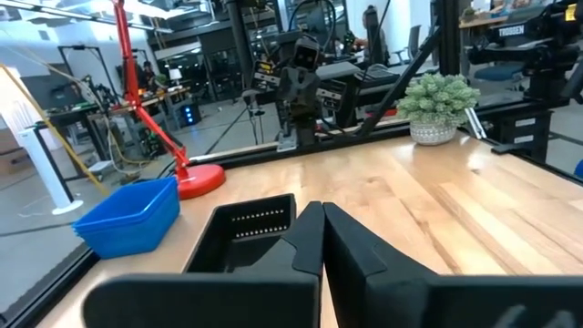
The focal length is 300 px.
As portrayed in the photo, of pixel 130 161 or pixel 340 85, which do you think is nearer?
pixel 340 85

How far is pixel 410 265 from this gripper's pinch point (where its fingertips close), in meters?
0.05

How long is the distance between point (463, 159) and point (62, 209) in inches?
153.85

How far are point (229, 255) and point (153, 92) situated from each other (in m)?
4.29

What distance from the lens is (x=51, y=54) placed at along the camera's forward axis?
3.72 meters

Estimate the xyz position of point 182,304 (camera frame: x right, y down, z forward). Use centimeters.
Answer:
(-1.3, 1.7, 3.5)

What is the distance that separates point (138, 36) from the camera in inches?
160.85

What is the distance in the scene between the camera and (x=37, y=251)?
7.704ft

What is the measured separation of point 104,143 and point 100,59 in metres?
1.16

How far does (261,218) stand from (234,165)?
0.39m

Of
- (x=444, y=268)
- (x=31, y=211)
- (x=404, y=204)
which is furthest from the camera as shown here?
(x=31, y=211)

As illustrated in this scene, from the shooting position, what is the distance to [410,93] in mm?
627

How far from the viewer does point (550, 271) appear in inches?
10.88

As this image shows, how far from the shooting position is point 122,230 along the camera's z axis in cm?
43.3

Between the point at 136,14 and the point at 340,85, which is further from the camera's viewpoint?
the point at 136,14

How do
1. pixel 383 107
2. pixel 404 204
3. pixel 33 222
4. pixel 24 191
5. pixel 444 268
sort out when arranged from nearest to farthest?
pixel 444 268
pixel 404 204
pixel 383 107
pixel 33 222
pixel 24 191

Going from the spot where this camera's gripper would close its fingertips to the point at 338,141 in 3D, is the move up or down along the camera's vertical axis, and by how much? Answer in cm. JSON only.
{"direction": "up", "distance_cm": 8.1}

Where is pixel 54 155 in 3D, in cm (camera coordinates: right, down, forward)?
(-302.4, -13.6, 368.8)

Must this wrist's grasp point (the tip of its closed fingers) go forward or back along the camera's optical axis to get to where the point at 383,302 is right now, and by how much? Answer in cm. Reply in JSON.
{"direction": "back", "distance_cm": 6.0}

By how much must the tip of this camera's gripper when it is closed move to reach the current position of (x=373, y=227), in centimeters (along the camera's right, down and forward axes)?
(9.8, 6.4, 29.3)

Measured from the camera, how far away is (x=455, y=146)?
605mm

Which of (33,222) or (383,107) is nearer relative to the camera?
(383,107)

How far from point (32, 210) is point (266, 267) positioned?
4.42 meters

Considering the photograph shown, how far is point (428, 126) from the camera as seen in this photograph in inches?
23.88

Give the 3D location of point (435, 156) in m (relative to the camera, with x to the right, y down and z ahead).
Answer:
(0.280, -0.019, 0.580)

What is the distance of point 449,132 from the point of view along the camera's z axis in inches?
23.85

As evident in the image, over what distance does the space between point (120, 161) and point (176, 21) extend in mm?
2164
